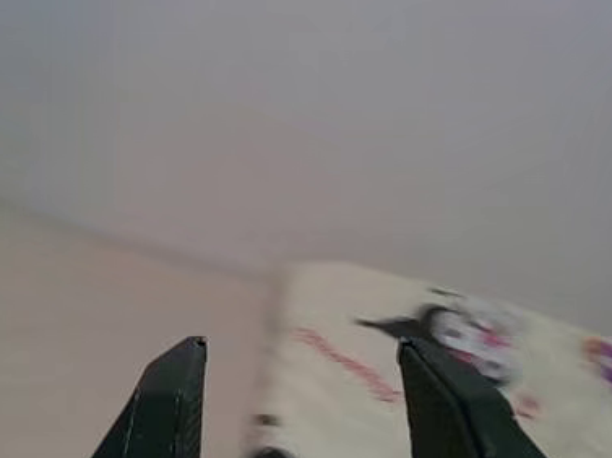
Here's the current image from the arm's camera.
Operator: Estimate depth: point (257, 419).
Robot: 632 millimeters
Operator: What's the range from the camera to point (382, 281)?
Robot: 943 millimeters
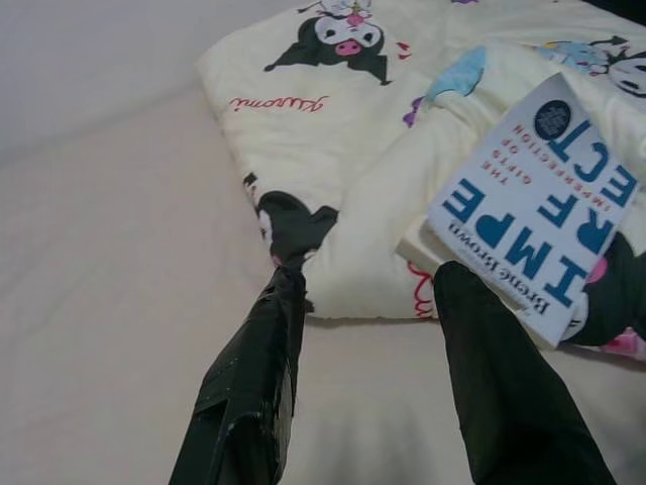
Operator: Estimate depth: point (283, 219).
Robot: 470 millimeters
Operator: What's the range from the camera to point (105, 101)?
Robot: 811 millimeters
